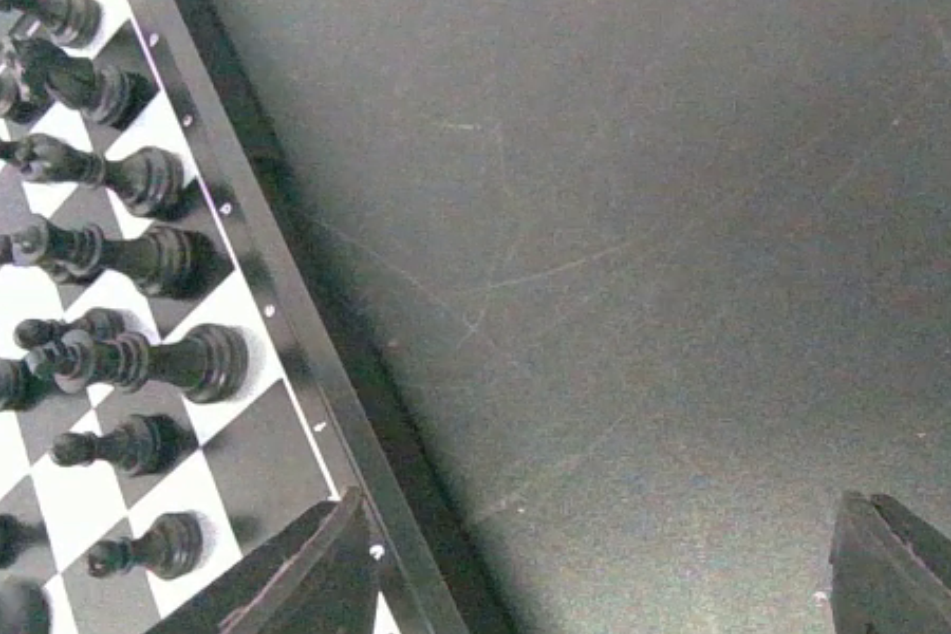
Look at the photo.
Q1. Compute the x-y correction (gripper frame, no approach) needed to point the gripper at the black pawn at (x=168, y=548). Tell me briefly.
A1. It's 10.1 cm left and 7.5 cm down.

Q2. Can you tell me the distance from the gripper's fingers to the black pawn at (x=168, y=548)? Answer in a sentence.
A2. Distance from the claw tips to the black pawn at (x=168, y=548) is estimated at 14.5 cm.

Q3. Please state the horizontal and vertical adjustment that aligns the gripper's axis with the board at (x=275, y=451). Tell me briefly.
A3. You'd move 7.4 cm left and 5.3 cm down.

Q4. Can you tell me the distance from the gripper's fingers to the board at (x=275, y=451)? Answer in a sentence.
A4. Distance from the claw tips to the board at (x=275, y=451) is estimated at 12.1 cm.

